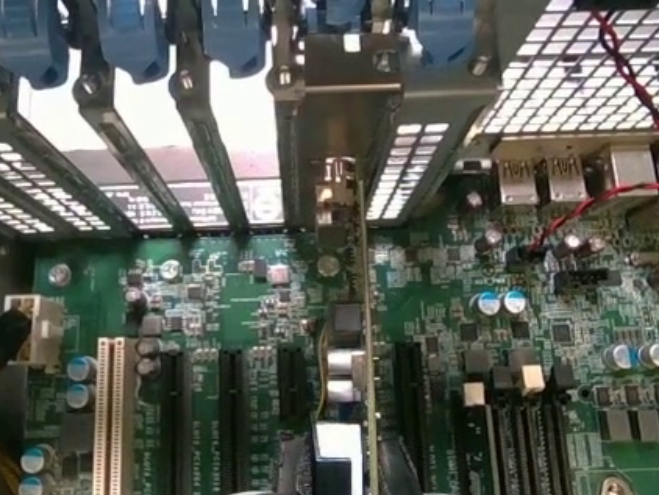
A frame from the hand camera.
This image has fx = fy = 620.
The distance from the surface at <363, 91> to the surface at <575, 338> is 145mm.
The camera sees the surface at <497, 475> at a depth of 211mm.
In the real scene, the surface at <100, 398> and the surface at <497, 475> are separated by 136mm, point to point.
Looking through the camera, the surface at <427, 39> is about 121mm away.
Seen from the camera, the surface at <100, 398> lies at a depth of 205mm.
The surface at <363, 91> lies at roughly 126mm from the camera.
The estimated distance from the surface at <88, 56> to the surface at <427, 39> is 69mm.
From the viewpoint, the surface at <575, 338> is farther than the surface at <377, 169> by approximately 59mm.
